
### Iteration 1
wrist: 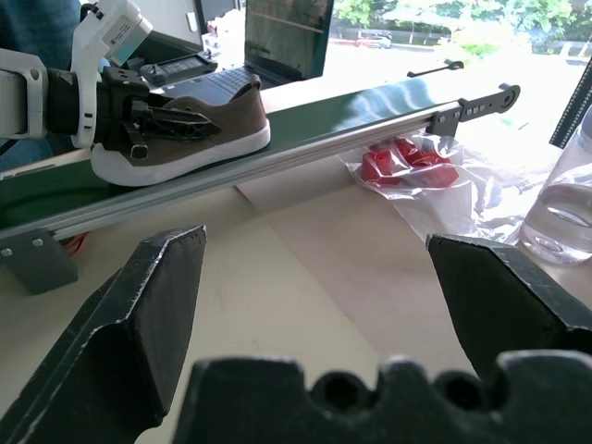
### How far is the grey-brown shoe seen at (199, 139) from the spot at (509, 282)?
293 mm

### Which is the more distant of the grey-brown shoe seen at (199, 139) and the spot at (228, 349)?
the grey-brown shoe seen at (199, 139)


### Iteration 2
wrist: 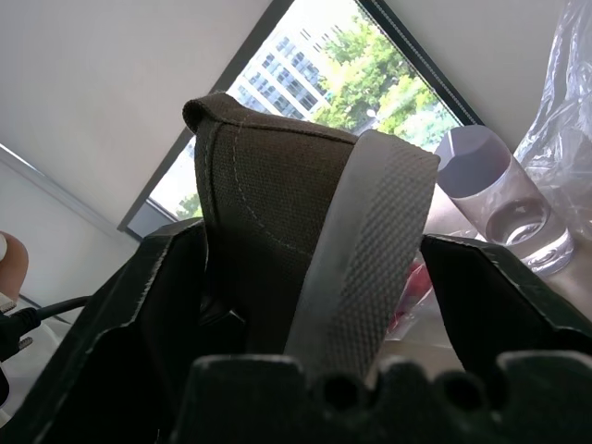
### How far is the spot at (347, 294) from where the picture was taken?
73 mm

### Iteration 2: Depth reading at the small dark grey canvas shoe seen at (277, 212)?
91 mm

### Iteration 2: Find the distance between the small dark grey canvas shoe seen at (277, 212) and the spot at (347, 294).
28 mm

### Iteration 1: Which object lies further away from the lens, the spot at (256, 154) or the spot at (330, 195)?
the spot at (330, 195)

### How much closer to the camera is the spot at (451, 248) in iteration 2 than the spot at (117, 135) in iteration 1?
198 mm

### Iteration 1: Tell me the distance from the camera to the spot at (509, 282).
69 mm

